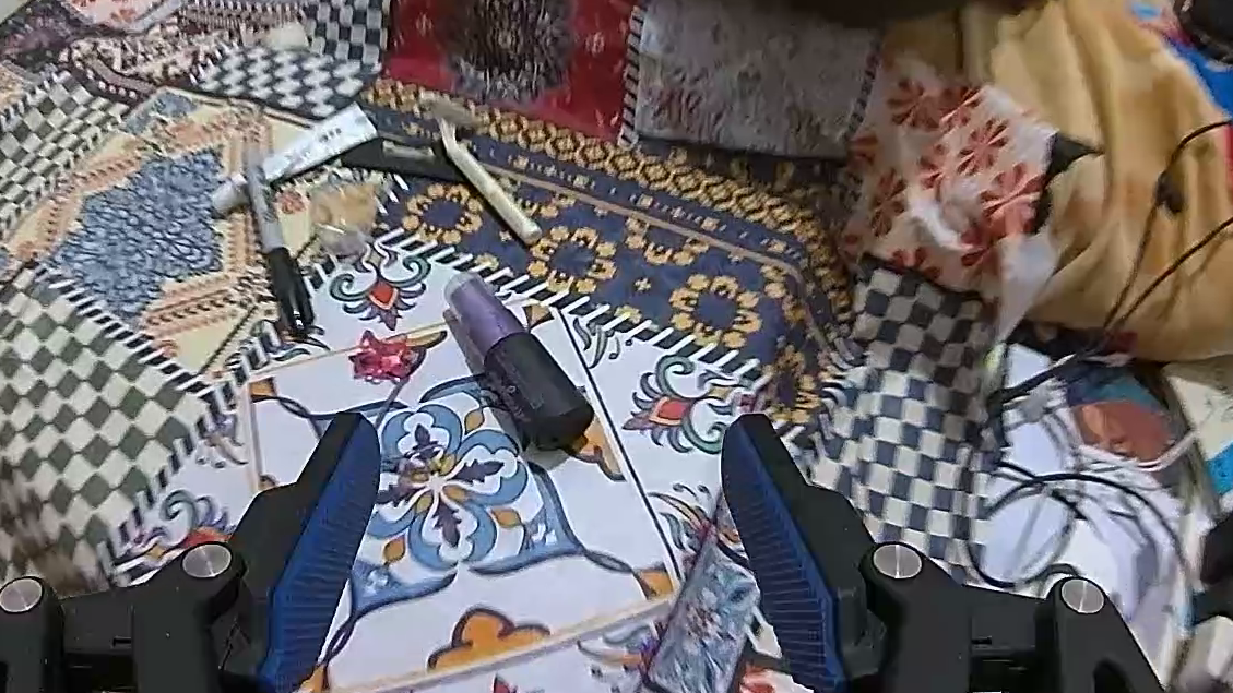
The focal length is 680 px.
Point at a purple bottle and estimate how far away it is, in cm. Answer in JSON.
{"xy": [519, 359], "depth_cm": 25.5}
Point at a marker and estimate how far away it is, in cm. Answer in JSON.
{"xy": [280, 250], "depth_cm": 31.2}
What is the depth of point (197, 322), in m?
0.294
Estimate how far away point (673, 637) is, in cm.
20.9
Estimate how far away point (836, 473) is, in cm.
29.7
